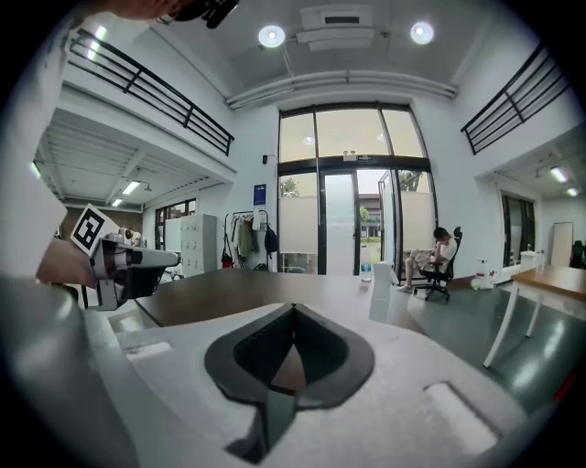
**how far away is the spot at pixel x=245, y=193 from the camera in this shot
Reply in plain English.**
Along the camera's viewing axis, the spot at pixel x=245, y=193 is 3.40 m out.

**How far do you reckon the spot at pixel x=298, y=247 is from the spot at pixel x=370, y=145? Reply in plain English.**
The actual distance between the spot at pixel x=298, y=247 and the spot at pixel x=370, y=145 is close to 3.23 m.

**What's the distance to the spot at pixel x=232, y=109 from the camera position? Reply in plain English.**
The distance between the lens and the spot at pixel x=232, y=109 is 3.43 m.

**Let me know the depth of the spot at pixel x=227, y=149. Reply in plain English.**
The spot at pixel x=227, y=149 lies at roughly 3.42 m from the camera.

